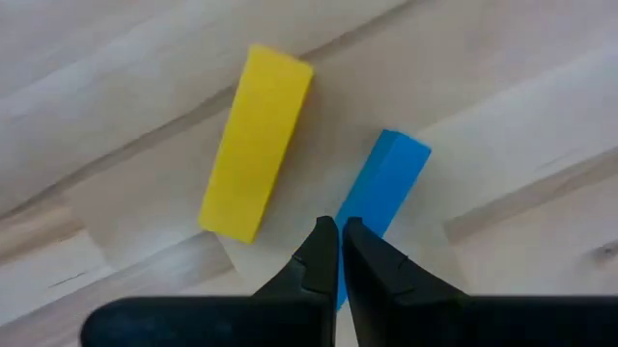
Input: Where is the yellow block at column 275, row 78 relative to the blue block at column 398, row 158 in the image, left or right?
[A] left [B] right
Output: A
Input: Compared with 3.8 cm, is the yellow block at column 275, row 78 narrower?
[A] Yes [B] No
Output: A
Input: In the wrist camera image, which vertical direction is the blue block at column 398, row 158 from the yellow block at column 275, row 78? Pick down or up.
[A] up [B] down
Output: B
